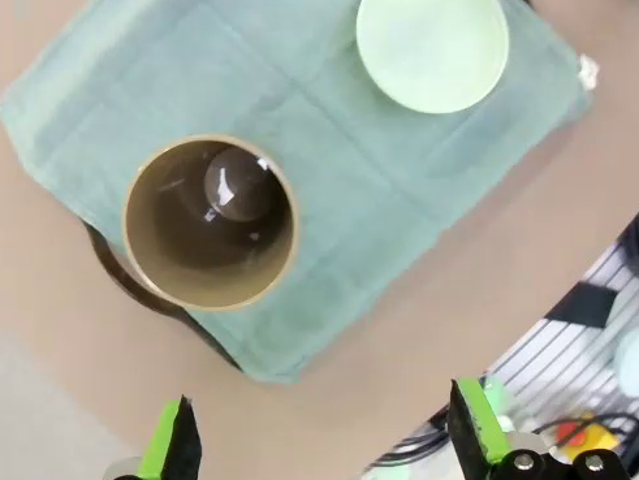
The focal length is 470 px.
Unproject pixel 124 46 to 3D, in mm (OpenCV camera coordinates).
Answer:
(-154, -154, 329)

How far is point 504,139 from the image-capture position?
364 millimetres

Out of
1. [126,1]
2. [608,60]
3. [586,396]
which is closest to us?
[126,1]

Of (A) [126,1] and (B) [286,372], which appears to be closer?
(A) [126,1]

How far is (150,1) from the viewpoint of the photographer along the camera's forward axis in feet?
1.056

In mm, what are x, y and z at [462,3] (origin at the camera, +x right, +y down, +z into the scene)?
(106, -173, 305)

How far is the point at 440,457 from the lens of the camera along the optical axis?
56.5 cm

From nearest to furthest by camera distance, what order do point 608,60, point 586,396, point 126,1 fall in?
point 126,1, point 608,60, point 586,396

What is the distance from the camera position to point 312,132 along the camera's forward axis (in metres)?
0.365

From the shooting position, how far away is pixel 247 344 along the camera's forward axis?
0.395 m

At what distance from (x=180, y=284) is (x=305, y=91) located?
0.627 feet

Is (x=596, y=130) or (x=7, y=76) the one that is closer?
(x=7, y=76)

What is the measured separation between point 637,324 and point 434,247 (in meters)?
0.453

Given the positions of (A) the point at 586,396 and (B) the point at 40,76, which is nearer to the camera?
(B) the point at 40,76

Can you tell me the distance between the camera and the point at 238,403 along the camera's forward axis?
0.429 metres

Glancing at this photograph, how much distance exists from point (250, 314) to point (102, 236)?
0.463ft

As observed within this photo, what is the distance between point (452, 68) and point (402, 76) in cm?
3.8

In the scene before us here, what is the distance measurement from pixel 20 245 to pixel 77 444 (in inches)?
52.61

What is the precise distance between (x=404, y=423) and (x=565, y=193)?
10.76 inches

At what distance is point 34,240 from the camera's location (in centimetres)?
38.0

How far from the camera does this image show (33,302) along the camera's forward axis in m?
0.394

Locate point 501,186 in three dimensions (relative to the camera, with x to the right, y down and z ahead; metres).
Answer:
(0.161, -0.047, 0.394)

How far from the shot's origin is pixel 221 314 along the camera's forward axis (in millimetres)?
392
